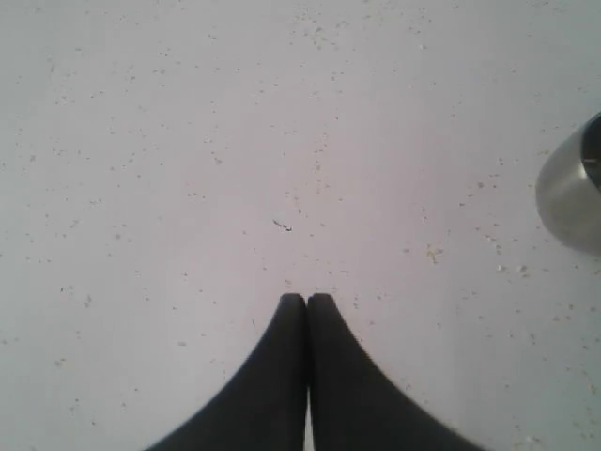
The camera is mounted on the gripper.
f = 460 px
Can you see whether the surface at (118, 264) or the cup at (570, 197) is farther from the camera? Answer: The surface at (118, 264)
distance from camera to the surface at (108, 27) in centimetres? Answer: 43.1 cm
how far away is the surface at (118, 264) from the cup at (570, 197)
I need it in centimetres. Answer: 29.9 cm
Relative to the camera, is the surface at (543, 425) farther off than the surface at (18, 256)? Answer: No
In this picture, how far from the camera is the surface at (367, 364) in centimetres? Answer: 8.4 cm
